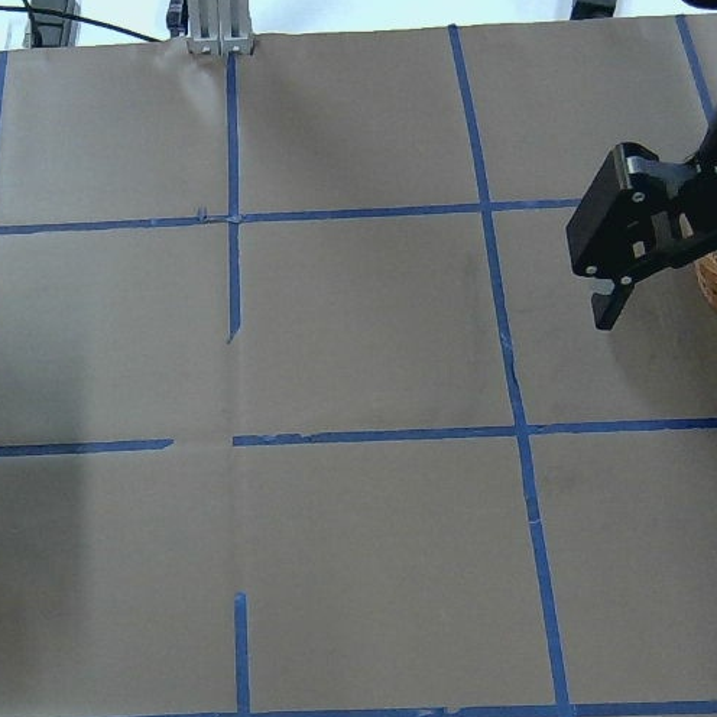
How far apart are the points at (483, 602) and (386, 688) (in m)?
0.106
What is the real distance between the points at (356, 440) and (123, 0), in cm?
67.7
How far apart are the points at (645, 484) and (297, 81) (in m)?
0.534
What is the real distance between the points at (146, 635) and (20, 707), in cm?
11.4
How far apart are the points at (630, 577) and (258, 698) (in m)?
0.318
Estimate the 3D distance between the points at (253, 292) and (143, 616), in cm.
32.4
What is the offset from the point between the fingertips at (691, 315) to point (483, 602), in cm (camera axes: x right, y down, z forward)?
-2.8, 18.9, 29.6
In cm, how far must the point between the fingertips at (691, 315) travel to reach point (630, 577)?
35.8
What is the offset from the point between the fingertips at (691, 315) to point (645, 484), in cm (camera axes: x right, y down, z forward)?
11.7, 9.5, 33.1
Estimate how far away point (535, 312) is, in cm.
91.9
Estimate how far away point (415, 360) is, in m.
0.904
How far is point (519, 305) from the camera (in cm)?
92.4
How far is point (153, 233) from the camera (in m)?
0.983
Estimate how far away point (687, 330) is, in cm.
90.5
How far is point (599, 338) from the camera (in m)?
0.910
